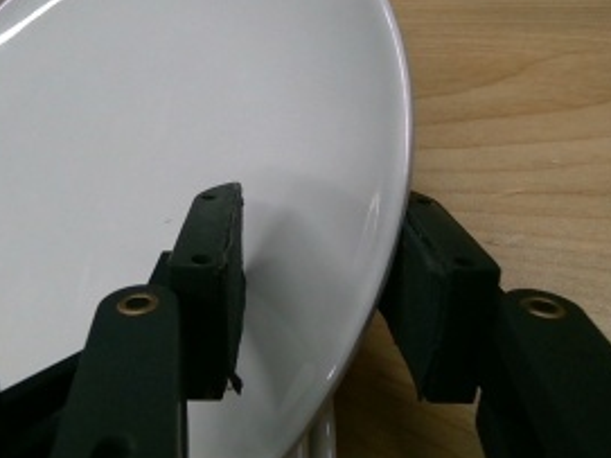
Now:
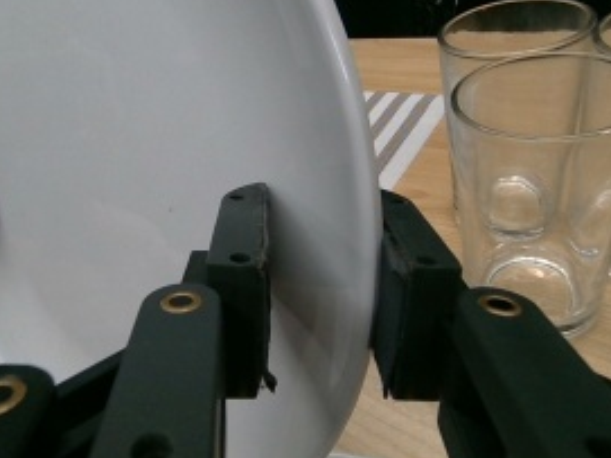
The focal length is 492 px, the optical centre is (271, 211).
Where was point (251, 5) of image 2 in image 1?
out of view
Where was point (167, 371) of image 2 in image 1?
on the gripper
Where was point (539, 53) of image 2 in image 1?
out of view
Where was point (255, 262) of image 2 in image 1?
on the gripper
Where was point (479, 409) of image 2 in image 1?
on the gripper
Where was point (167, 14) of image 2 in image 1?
out of view
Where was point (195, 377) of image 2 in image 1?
on the gripper
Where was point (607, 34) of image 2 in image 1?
out of view
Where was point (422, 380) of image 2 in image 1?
on the gripper
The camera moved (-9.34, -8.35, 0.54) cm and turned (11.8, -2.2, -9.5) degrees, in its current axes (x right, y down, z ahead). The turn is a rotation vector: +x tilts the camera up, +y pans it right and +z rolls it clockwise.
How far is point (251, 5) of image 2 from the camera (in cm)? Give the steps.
Same point in image 1: out of view, so can't triangulate
Depth ≈ 8.7 cm
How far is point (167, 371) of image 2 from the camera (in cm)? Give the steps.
Same point in image 1: it moves with the camera, so can't triangulate
Depth ≈ 5.6 cm
